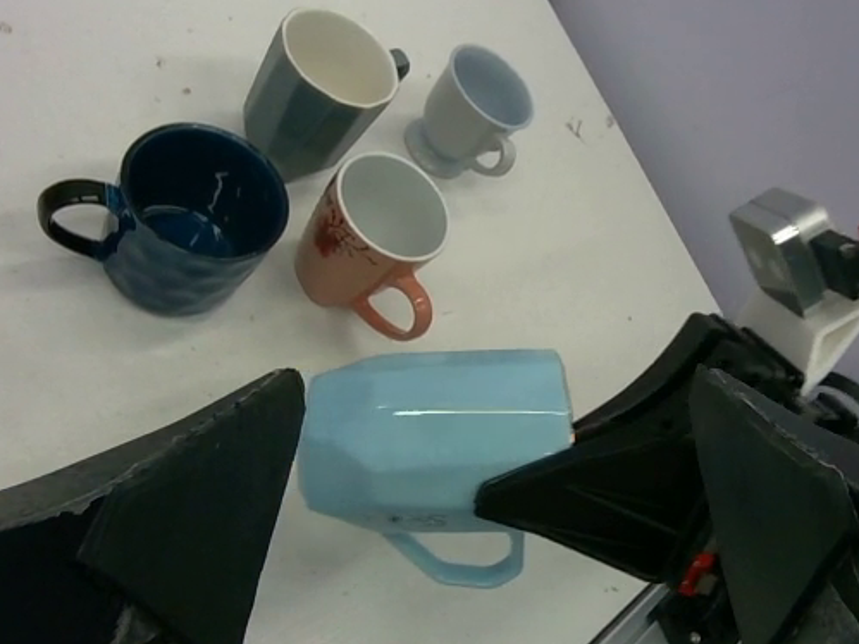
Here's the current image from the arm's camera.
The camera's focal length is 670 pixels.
**Question:** Scanning this image right to left, as in Arabic, would you reach the blue mug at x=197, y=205 after or before the centre?
**Answer:** after

**Question:** Scanning the photo from left to right, which object comes up first: the salmon-handled cup or the blue mug?
**Answer:** the blue mug

